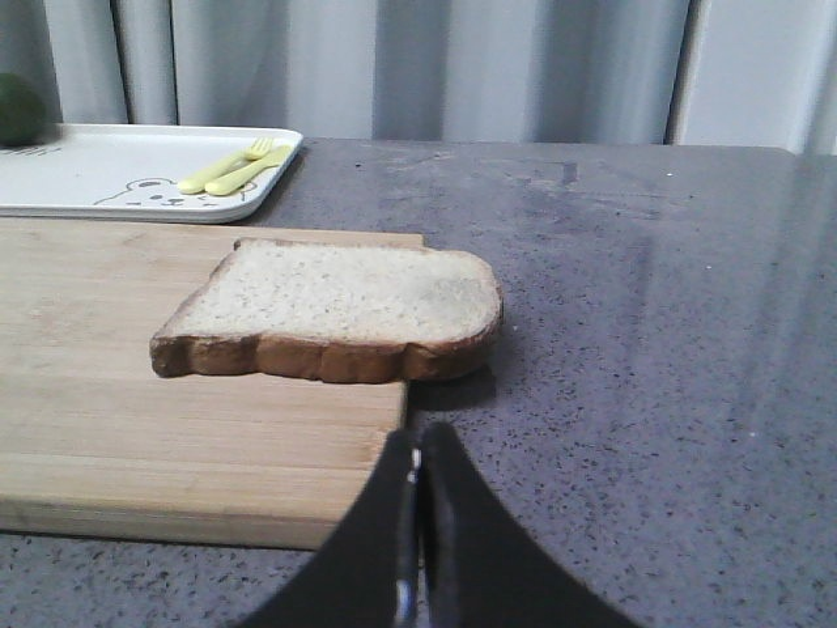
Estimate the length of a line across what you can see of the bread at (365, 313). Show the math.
Physical size ≈ 13.8 cm
Edges: (180, 307), (501, 319)
Size in the image = √((501 - 180)² + (319 - 307)²) = 321 px
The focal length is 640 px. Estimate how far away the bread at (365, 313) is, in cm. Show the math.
Distance from the camera = focal length · physical size / size in the image = 640 · 13.8 / 321 = 27.5 cm
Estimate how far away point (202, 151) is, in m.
0.639
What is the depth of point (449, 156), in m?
0.662
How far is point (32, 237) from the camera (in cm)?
38.7
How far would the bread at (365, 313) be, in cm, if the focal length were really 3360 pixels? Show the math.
Distance from the camera = focal length · physical size / size in the image = 3360 · 13.8 / 321 = 144.4 cm
